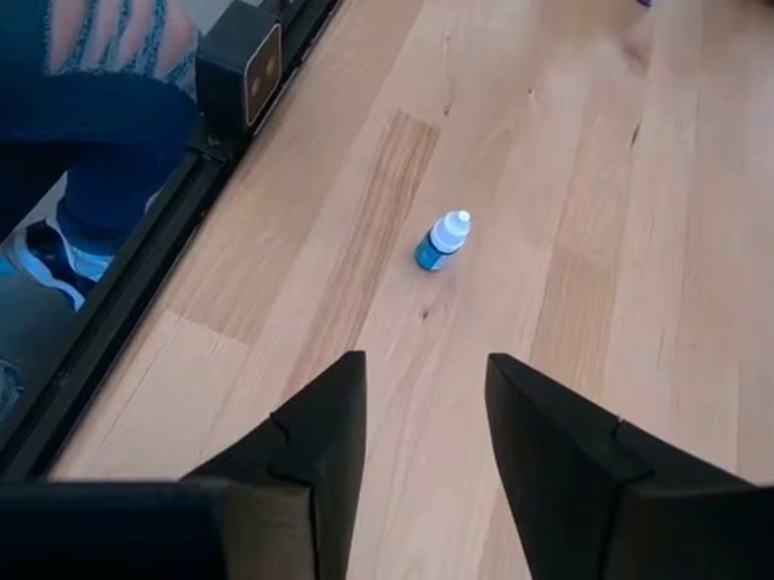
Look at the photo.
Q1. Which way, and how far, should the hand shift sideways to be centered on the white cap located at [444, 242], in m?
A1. Right: 0.020 m

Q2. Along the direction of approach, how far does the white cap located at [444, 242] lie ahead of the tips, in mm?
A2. Around 166 mm

